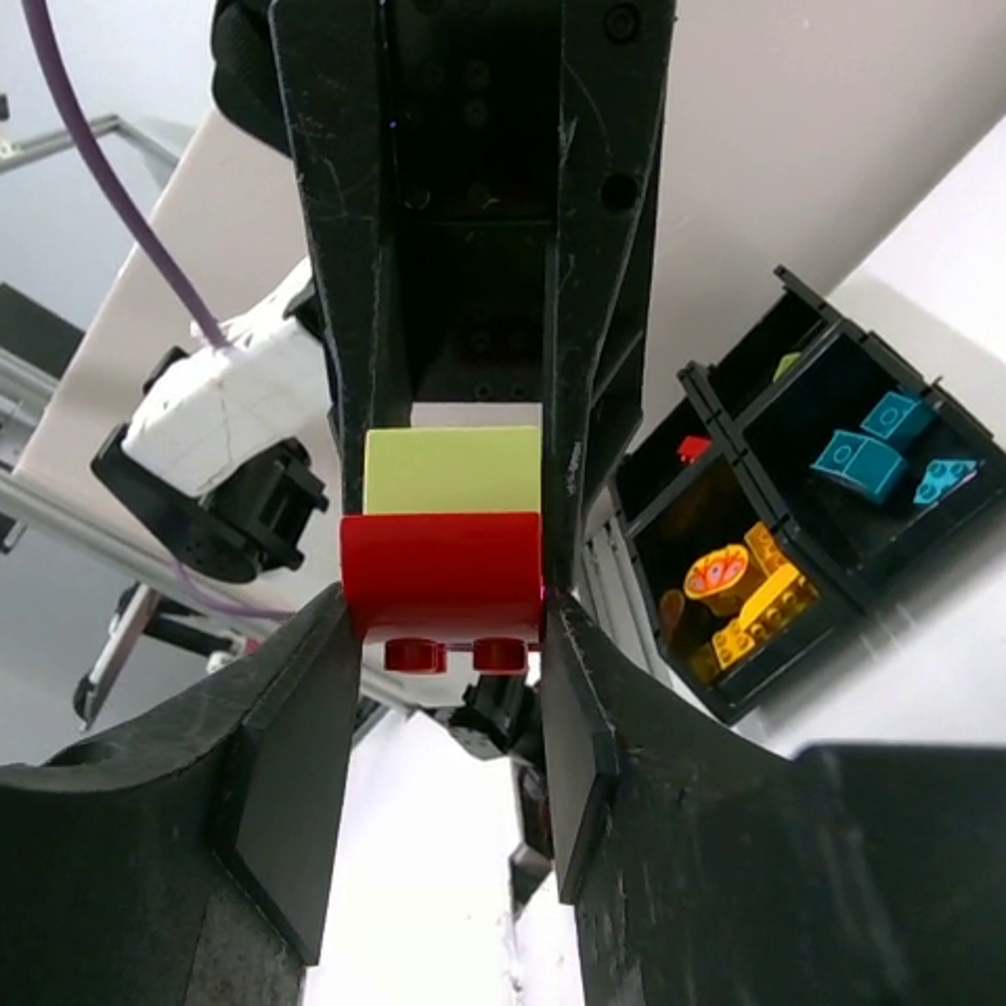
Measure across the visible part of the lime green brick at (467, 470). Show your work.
Real span ≈ 3.2 cm
Opposite edges: (365, 470), (539, 470)
Span in pixels = 539 - 365 = 174 px
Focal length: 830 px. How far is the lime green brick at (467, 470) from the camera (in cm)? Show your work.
Distance from the camera = focal length · real span / span in pixels = 830 · 3.2 / 174 = 15.3 cm
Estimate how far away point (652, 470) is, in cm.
80.5
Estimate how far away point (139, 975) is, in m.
0.061
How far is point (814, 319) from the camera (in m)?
0.746
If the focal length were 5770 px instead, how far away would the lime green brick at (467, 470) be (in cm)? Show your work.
Distance from the camera = focal length · real span / span in pixels = 5770 · 3.2 / 174 = 106.1 cm
